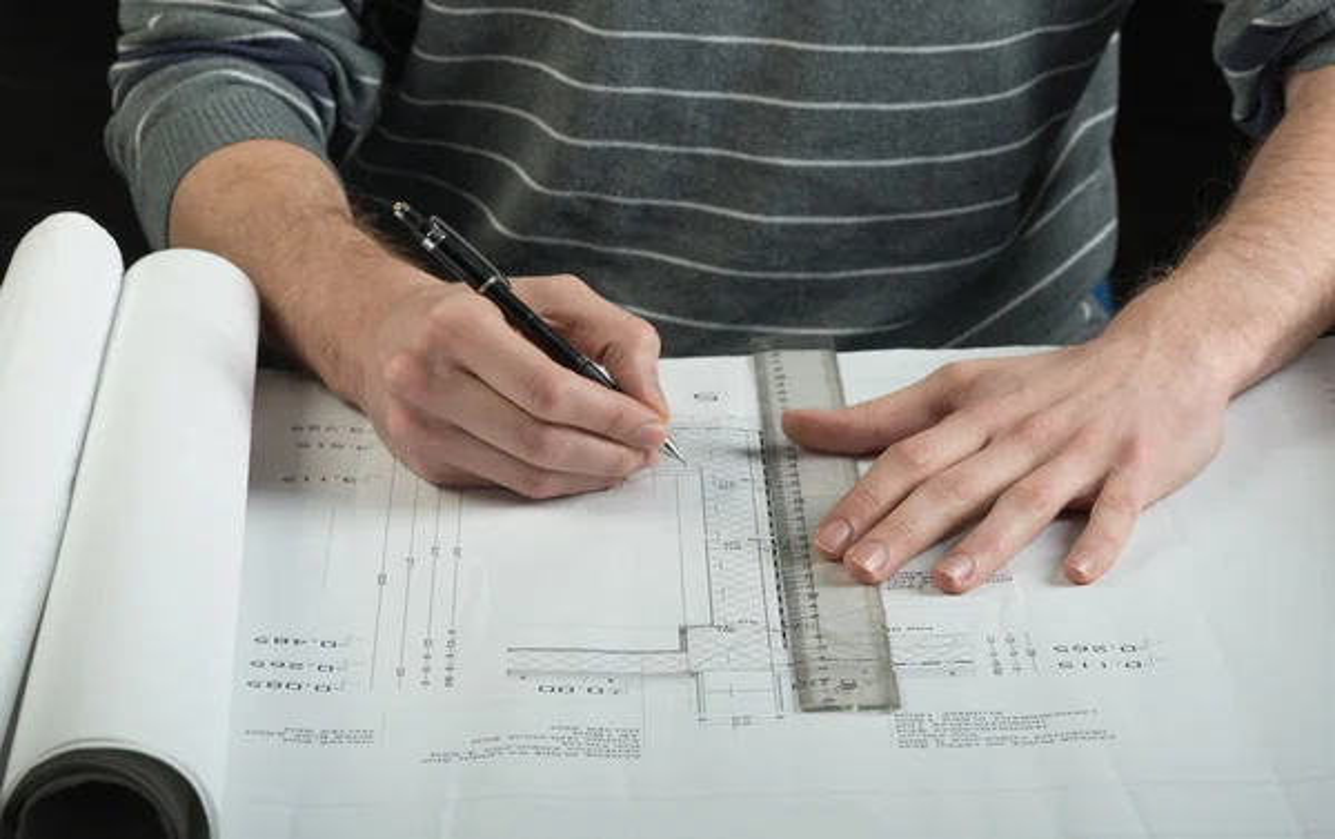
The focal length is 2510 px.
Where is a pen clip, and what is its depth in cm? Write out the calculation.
Pixel: (463, 254)
Opposite edges: (430, 223), (508, 285)
Apparent size = sqrt((508 - 430)**2 + (285 - 223)**2) = 100 px
Physical size ~ 4.1 cm
Depth = focal length * physical size / apparent size = 2510 * 4.1 / 100 = 102.9 cm
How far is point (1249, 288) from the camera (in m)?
1.100
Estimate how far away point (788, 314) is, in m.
1.295
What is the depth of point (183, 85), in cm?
118.7
